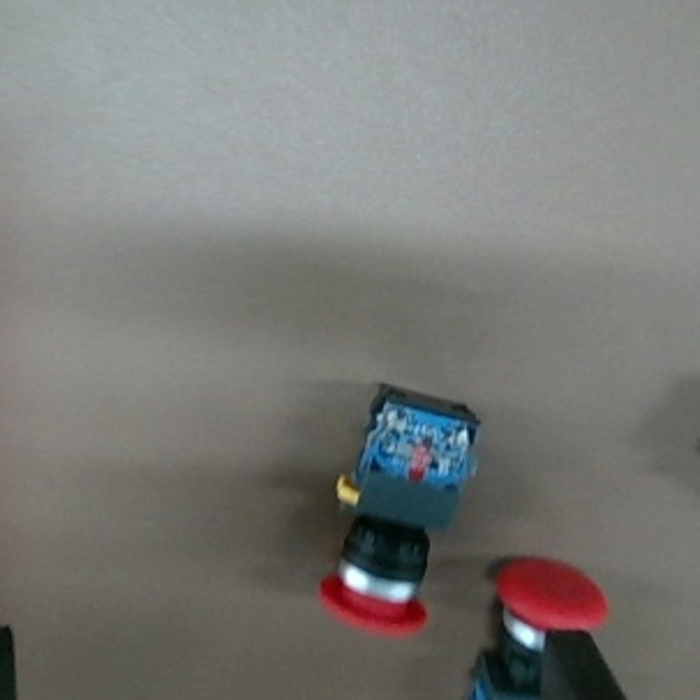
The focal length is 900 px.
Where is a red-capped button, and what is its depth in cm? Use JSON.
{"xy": [548, 594], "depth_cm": 31.1}
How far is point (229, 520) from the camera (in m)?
0.325
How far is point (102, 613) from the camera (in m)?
0.328
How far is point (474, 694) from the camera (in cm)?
33.2
